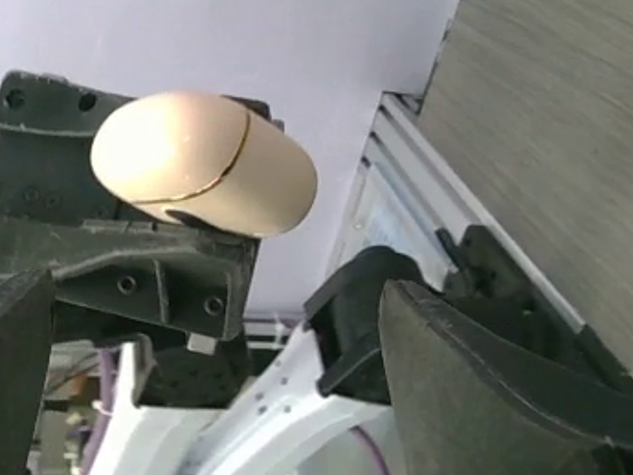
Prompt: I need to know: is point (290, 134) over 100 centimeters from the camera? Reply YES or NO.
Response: NO.

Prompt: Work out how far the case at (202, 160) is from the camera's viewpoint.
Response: 14.2 centimeters.

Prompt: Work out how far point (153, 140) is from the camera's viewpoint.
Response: 14.5 centimeters.

